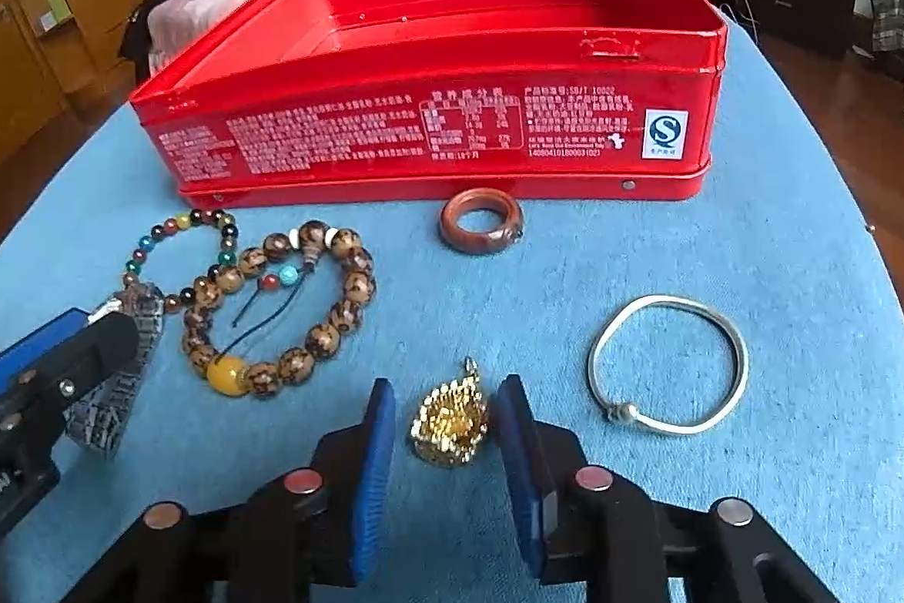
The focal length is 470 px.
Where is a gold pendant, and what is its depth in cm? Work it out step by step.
Location: (450, 423)
Endpoints: (423, 398), (487, 428)
Apparent span = sqrt((487 - 423)^2 + (428 - 398)^2) = 71 px
True span: about 1.9 cm
Depth = focal length * true span / apparent span = 470 * 1.9 / 71 = 12.6 cm
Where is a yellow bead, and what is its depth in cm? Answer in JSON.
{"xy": [228, 376], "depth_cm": 13.6}
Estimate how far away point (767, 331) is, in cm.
12.1
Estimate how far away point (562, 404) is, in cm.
12.2
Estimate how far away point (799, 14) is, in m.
1.197
